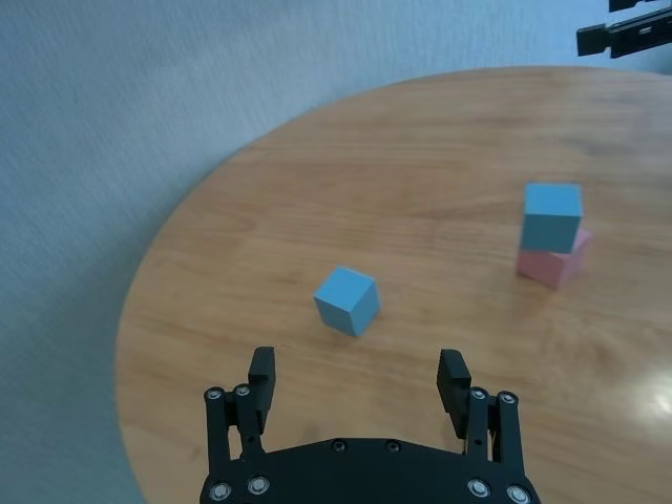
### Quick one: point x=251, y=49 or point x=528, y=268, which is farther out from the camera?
point x=251, y=49

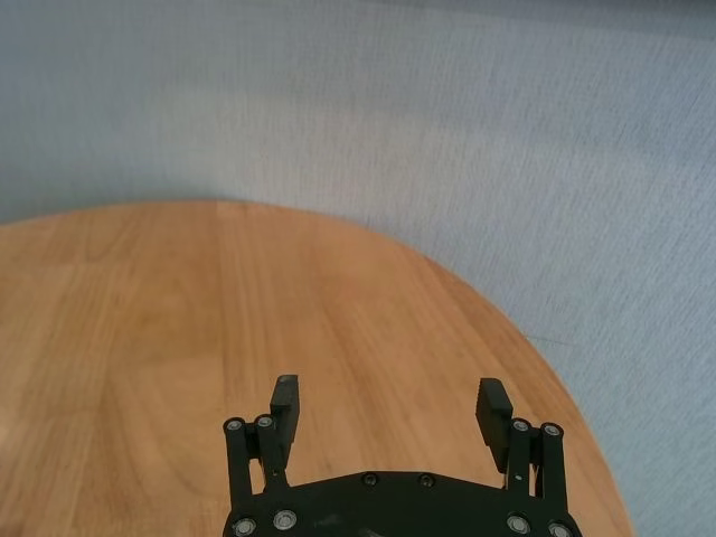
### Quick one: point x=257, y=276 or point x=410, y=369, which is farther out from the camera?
point x=257, y=276

